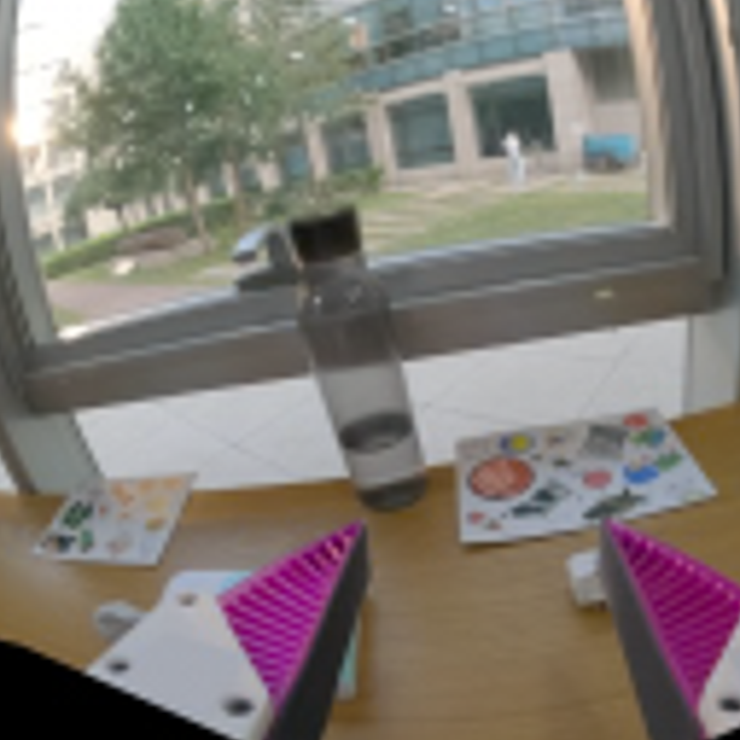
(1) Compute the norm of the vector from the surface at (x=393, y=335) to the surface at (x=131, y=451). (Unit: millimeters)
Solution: The distance is about 2730mm.
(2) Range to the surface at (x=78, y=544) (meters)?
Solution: It's roughly 0.466m from the lens.
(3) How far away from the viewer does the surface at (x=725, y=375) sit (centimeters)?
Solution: The surface at (x=725, y=375) sits about 44.7cm away.
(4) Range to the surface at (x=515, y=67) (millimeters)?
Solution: Its depth is about 436mm.
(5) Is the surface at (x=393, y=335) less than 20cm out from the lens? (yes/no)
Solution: no
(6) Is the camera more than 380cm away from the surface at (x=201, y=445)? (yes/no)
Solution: no
